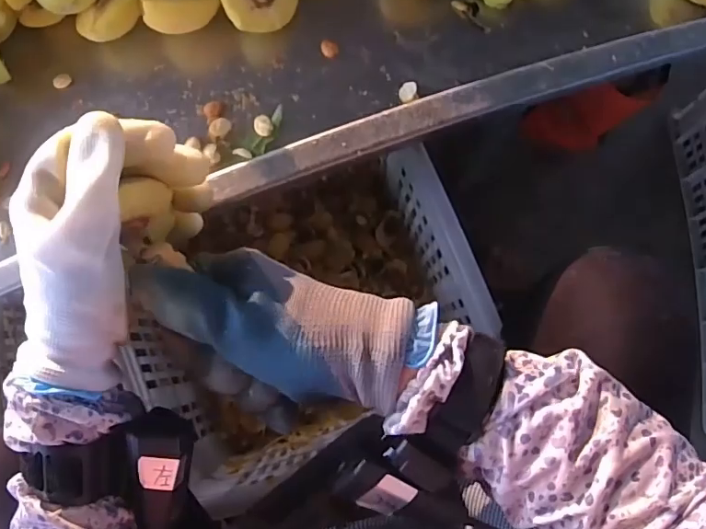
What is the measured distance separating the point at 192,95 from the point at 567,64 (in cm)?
26.6

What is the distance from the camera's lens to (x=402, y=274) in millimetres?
666

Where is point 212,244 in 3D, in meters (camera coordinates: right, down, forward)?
(-0.167, -0.024, 0.661)

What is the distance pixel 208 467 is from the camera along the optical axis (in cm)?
58.6

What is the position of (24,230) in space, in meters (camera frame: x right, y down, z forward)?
(-0.157, -0.018, 0.240)

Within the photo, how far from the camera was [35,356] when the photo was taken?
0.821 ft

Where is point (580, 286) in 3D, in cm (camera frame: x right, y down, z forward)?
(14.2, 1.2, 33.2)

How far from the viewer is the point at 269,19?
0.377m

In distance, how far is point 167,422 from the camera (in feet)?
0.890

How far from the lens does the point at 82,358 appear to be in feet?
0.835

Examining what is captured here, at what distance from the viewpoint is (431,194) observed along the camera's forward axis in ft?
1.710

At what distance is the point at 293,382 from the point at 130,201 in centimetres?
12.1

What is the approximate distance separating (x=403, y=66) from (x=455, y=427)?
10.01 inches

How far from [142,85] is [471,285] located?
1.056 ft

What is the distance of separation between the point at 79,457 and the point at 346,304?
158 millimetres

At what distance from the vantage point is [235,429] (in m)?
0.678

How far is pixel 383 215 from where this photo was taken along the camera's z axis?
670mm
